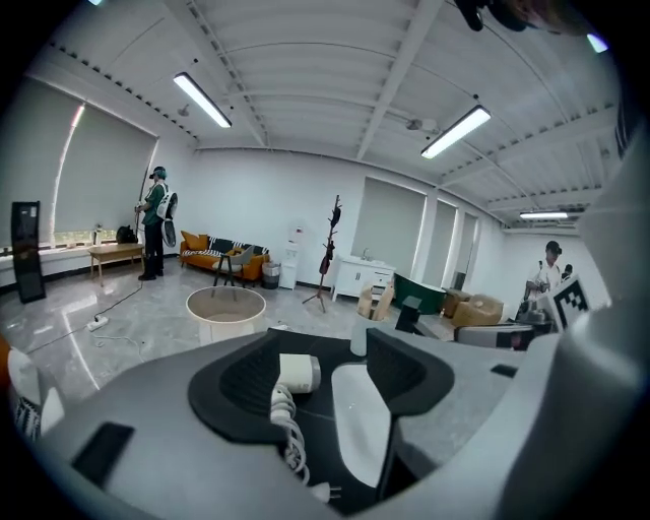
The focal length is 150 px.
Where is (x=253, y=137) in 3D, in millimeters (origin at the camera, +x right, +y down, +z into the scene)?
(-1481, -2560, 2594)

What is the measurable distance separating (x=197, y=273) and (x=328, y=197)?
295.0 cm

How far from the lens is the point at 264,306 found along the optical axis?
107.5 cm

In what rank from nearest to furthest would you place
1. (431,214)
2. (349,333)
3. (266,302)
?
(349,333), (266,302), (431,214)

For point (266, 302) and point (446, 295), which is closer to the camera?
point (266, 302)

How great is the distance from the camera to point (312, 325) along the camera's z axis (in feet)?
5.880

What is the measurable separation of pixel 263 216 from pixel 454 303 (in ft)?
14.268

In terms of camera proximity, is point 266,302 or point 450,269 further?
point 450,269

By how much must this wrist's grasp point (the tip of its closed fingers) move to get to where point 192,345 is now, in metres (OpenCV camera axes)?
(-1.130, 0.705, 0.856)

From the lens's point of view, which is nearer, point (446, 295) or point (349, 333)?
point (349, 333)

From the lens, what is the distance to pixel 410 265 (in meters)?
3.269

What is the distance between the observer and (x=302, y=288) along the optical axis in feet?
9.789

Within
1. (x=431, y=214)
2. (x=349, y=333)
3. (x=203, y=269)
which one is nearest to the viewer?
(x=349, y=333)

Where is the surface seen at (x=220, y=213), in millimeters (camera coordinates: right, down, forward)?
(-2224, -960, 2909)

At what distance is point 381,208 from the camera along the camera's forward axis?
3080mm

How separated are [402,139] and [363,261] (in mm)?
2233

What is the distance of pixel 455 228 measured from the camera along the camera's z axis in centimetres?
313.6

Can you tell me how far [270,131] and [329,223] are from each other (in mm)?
2202

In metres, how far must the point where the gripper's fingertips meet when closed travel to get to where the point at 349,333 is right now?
1.890

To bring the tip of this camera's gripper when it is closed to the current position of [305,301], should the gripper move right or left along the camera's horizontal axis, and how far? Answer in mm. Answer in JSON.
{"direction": "left", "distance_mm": 292}

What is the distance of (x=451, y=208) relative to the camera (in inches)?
121.98

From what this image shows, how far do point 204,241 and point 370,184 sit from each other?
3720mm

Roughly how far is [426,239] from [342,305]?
2.423 metres

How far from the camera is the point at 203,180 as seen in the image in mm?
2788

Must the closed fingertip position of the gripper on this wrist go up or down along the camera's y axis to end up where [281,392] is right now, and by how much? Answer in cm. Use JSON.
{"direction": "down", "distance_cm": 16.6}

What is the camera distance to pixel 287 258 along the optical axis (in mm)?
2743

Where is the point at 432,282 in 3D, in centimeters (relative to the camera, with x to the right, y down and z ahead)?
(269.1, 62.2, 329.4)
